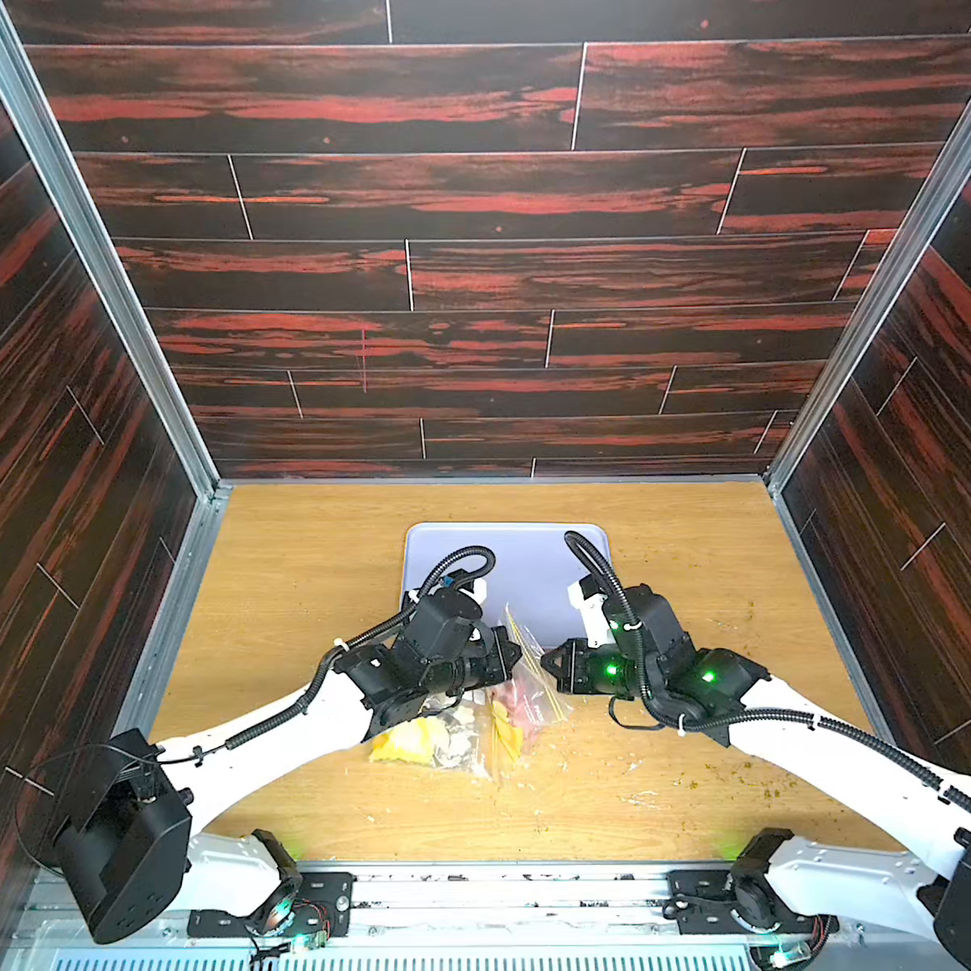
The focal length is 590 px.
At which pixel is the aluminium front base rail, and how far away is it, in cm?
(413, 916), 75.7 cm
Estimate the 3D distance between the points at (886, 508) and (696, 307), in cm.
43.2
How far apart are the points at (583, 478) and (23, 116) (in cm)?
101.3
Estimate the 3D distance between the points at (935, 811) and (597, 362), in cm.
78.5
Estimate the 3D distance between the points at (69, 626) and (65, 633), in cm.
1.2
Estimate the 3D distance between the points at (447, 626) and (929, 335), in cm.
81.9
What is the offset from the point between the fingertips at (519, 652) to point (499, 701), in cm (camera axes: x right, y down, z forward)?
-2.3, 7.6, 4.1
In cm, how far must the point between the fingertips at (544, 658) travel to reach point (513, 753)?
16.5
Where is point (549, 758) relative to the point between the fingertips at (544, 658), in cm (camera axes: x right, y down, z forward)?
1.7, 16.1, 6.7
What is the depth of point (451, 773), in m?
0.846
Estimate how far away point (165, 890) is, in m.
0.436
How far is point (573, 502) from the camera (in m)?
1.182
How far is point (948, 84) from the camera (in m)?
0.730
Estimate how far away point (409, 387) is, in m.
1.053
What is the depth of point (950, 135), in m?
0.775
